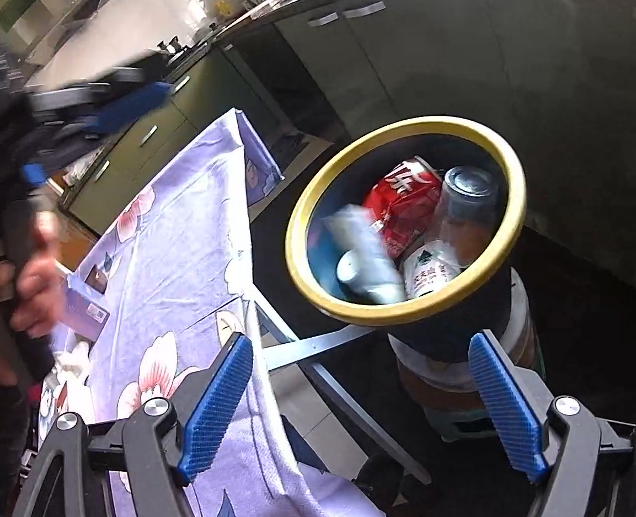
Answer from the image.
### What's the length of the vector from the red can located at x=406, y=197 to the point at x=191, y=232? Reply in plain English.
That's roughly 24.9 cm.

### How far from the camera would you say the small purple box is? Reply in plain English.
Close to 39.5 cm.

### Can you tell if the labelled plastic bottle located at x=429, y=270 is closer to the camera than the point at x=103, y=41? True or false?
True

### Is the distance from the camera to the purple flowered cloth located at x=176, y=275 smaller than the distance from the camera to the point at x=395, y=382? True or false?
True

